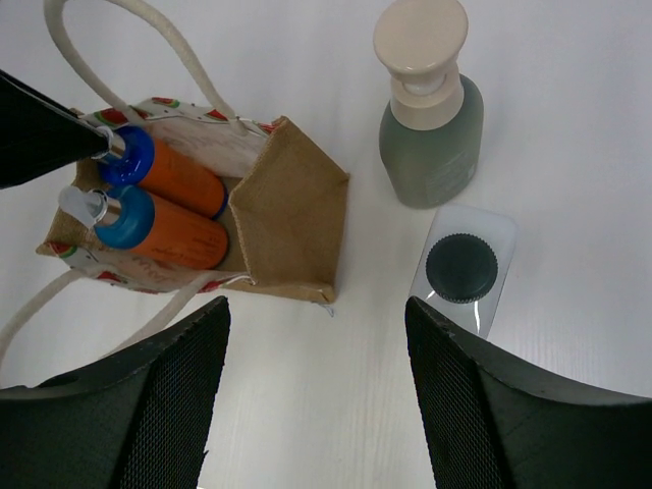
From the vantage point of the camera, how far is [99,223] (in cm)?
30.9

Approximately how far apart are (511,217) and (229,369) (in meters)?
0.32

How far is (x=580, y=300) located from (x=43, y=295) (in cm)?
42.6

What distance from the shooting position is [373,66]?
1.441 feet

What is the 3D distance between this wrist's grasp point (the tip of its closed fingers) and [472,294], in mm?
90

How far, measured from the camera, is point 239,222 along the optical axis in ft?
0.89

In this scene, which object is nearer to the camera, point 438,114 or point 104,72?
point 438,114

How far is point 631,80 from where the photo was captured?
356mm

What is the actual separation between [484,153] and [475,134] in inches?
4.01

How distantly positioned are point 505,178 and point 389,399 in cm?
23.3

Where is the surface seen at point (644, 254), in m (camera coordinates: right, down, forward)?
(0.264, 0.005, 0.327)

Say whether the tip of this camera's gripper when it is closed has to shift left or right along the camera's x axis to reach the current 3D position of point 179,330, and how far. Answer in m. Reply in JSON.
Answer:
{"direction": "left", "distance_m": 0.035}

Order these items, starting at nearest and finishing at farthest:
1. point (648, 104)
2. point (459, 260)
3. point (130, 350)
1. point (130, 350)
2. point (459, 260)
3. point (648, 104)

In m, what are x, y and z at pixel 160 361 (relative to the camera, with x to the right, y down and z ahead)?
(-0.036, 0.025, 0.087)

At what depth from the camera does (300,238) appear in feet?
1.17

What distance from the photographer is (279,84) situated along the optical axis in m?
0.47

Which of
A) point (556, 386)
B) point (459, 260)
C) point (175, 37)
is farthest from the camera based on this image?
point (175, 37)

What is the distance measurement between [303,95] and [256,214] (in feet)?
0.73

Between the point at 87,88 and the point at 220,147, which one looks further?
the point at 87,88

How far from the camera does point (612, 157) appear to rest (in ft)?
1.14

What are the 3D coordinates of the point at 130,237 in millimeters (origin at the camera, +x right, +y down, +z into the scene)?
(-160, -8, 325)

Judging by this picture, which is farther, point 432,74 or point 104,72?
point 104,72

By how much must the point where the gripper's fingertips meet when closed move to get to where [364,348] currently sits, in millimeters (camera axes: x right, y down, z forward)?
(40, 76, 233)

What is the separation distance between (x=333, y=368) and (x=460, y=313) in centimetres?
20.2

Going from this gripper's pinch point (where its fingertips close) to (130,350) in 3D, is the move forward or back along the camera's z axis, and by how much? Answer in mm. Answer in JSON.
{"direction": "back", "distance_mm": 56}

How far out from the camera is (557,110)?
1.216 ft

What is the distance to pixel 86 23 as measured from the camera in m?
0.61
